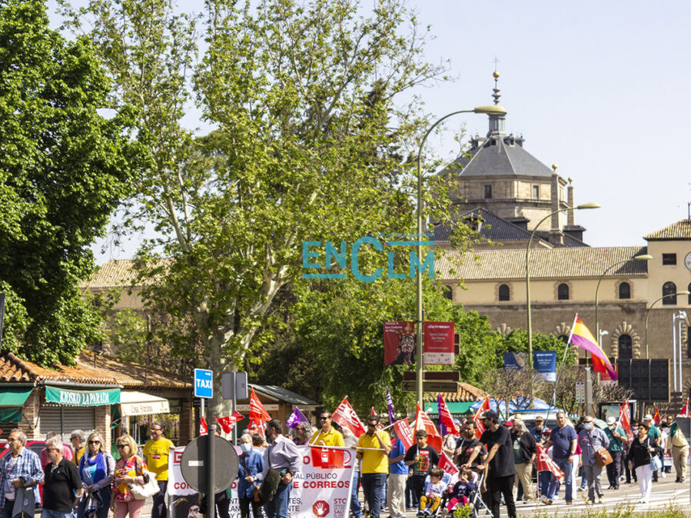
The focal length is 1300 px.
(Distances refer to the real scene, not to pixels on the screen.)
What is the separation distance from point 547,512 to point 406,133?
19.7 metres

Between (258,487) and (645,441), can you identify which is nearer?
(258,487)

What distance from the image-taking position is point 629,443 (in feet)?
95.9

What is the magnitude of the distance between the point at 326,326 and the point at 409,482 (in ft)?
88.9

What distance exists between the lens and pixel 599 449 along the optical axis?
22.6 m

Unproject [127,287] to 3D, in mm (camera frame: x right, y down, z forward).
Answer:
(-6434, 853, 38464)

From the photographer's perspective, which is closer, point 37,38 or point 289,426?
point 289,426

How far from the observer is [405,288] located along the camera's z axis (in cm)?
3969

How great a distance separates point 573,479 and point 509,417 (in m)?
14.5

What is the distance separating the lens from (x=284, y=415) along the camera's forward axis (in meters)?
48.1

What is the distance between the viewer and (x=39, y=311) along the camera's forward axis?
32485 mm

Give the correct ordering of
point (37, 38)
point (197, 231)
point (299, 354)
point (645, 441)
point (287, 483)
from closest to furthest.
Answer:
point (287, 483) < point (645, 441) < point (37, 38) < point (197, 231) < point (299, 354)

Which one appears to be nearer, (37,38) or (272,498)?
(272,498)

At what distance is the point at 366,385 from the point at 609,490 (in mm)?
22203

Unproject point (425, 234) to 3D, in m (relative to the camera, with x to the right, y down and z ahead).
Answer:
(2.32, -0.72, 37.53)

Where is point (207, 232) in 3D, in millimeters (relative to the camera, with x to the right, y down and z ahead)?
(-3895, -747, 36575)

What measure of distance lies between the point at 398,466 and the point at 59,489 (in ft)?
19.5

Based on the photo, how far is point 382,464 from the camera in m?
18.0

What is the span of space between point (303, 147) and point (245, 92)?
2669 mm

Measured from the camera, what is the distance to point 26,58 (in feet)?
101

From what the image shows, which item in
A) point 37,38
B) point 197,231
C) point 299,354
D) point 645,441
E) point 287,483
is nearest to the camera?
point 287,483

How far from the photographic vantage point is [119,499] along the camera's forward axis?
15370 mm

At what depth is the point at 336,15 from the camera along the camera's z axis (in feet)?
125
